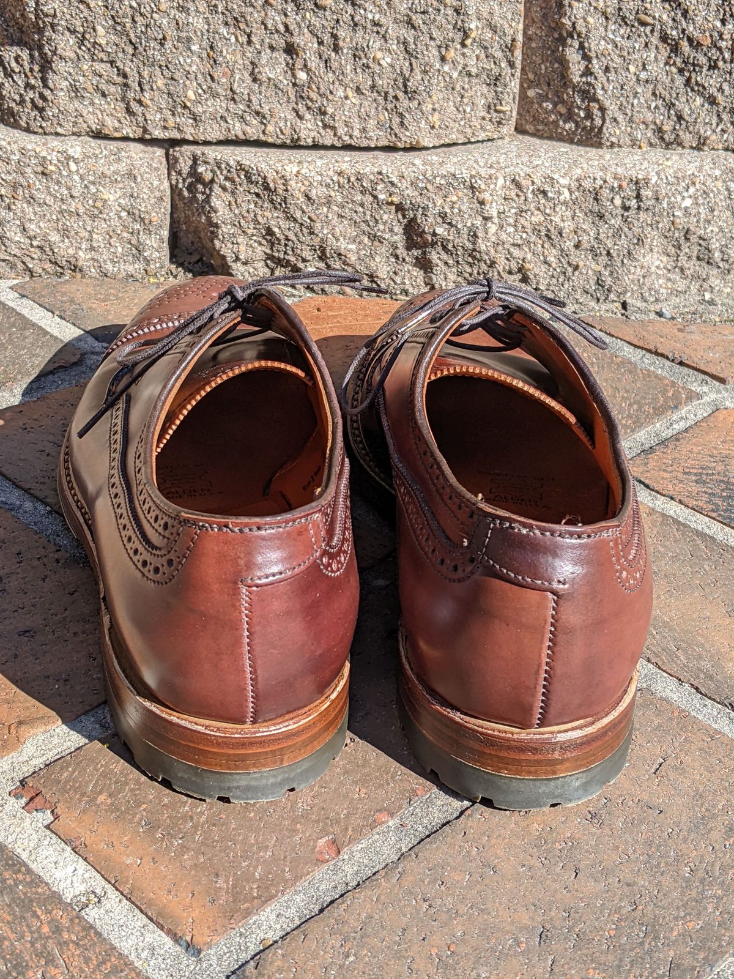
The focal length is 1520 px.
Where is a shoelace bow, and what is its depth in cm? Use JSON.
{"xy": [208, 316], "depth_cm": 62.8}
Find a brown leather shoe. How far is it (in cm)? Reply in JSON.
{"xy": [507, 541], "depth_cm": 52.4}
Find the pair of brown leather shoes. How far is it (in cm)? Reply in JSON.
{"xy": [284, 566], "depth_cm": 52.0}
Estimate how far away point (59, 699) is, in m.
0.589
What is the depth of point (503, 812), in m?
0.562
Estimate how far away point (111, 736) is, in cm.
57.7
